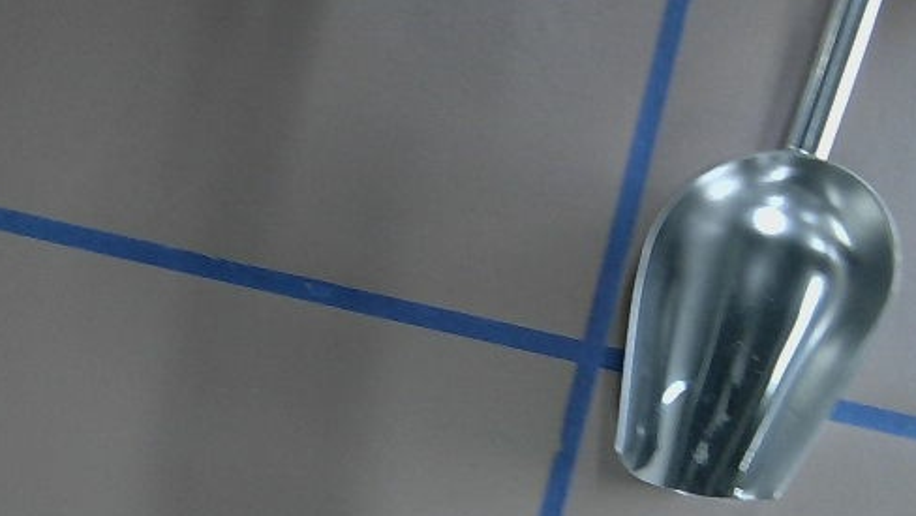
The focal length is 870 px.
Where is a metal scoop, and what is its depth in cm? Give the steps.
Position in the image: (768, 261)
Opposite edges: (713, 169), (897, 256)
Apparent span = sqrt((897 - 713)^2 + (256 - 169)^2) = 204 px
Actual span ≈ 7.8 cm
Distance = focal length * actual span / apparent span = 870 * 7.8 / 204 = 33.3 cm
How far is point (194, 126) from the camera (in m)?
0.380
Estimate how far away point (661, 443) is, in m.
0.359
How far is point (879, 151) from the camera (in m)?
0.378
